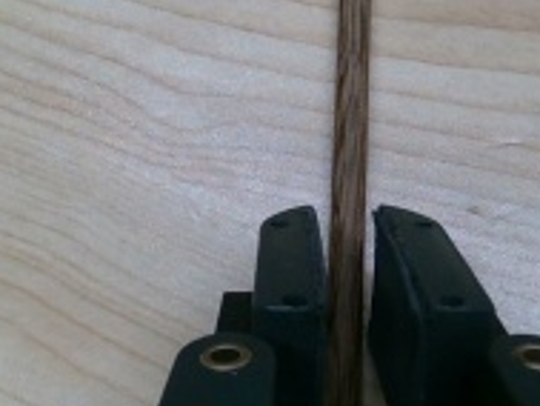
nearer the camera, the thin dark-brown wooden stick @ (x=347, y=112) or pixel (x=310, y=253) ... Pixel (x=310, y=253).
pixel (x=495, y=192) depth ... 11.9 centimeters.
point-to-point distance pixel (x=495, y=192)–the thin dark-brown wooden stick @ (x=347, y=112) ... 3.4 centimeters.
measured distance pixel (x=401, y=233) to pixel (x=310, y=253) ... 1.4 centimeters.
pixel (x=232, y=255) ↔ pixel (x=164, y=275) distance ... 1.3 centimeters.
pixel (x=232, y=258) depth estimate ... 11.7 centimeters.
